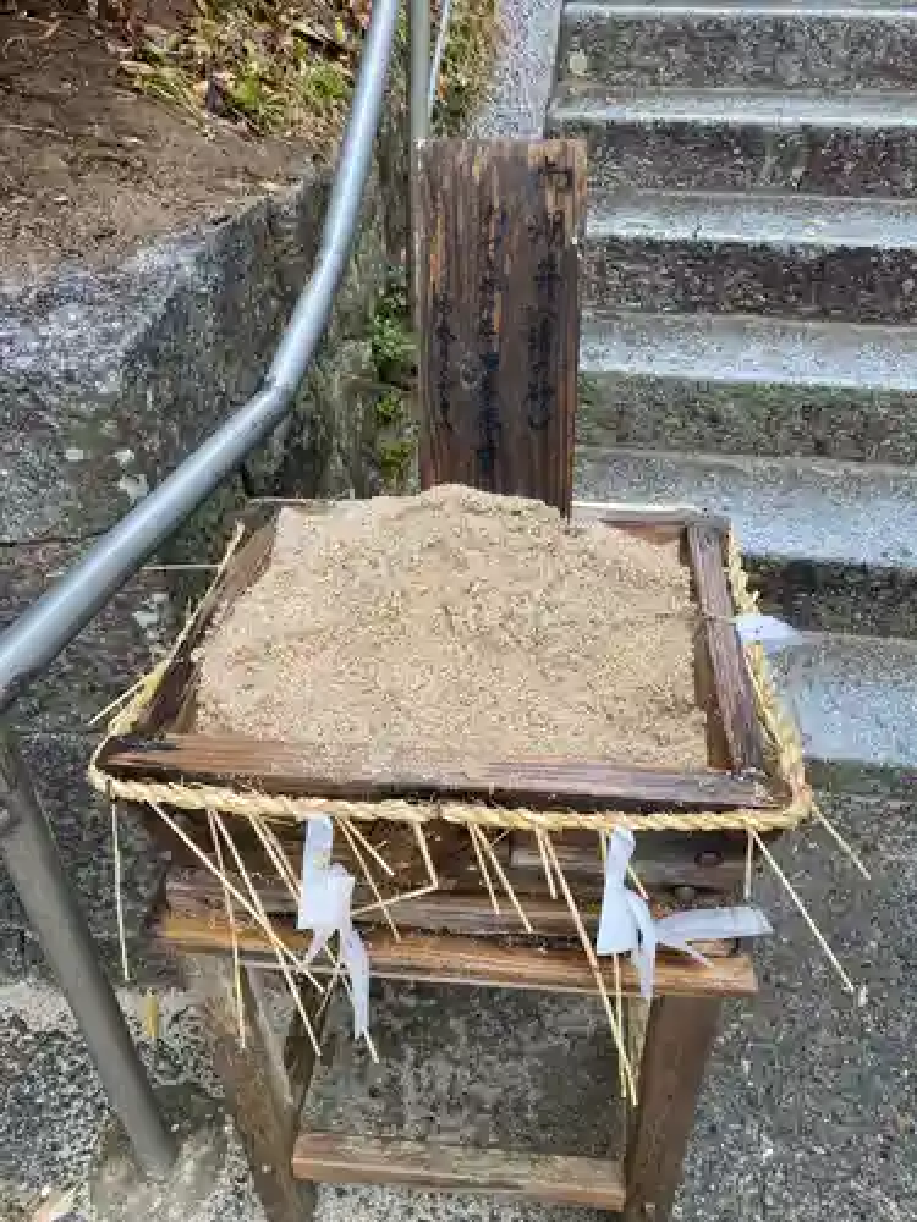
Let's figure out how wide the white paper shide streamer @ column 333, row 915 is. (Unit: cm) Return JSON.
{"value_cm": 4.5}

Estimate the distance that separates the wooden box holding sand @ column 465, row 702 and the straw rope @ column 475, row 810. (Unit: cm) Return JSON.
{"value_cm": 12.1}

How long is it, the wooden box holding sand @ column 465, row 702 (cm)? Return JSON.
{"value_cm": 53.9}

How much distance separates the camera from the white paper shide streamer @ column 333, row 915 (cm)? Return JSON.
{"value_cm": 122.4}

